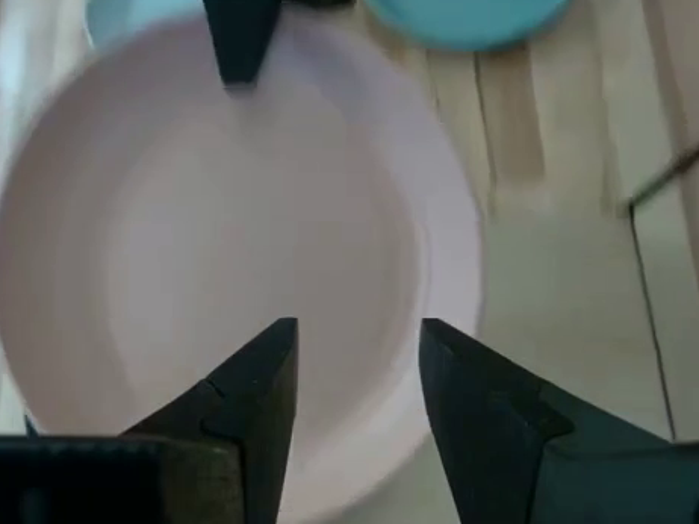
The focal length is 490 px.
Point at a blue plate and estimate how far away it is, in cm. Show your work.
Position in the image: (460, 14)
Opposite edges: (375, 14), (559, 14)
Size in pixels = 559 − 375 = 184 px
Physical size ≈ 14.2 cm
Depth = focal length × physical size / size in pixels = 490 × 14.2 / 184 = 37.8 cm
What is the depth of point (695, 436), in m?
0.302
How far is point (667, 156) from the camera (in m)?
0.347
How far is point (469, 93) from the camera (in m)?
0.389
